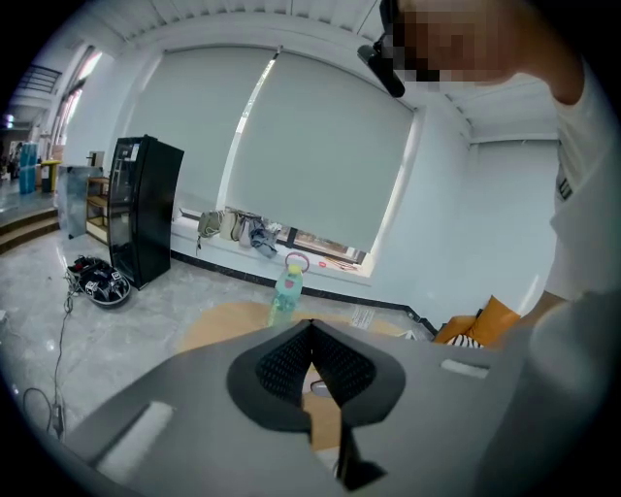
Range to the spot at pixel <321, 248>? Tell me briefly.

1.84 m.

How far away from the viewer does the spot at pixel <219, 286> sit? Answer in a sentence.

The camera is 1.19 m from the spot at pixel <219, 286>.

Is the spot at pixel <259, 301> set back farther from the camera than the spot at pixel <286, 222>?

no

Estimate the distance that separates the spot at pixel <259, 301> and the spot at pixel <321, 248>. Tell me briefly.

0.98 m

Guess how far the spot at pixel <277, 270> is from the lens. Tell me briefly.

Estimated at 1.41 m.

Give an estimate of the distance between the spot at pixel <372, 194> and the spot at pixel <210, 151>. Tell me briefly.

roughly 1.77 m

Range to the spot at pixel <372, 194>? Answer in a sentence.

I'd estimate 1.48 m.

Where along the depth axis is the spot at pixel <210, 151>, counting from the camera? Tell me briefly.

Around 1.17 m.

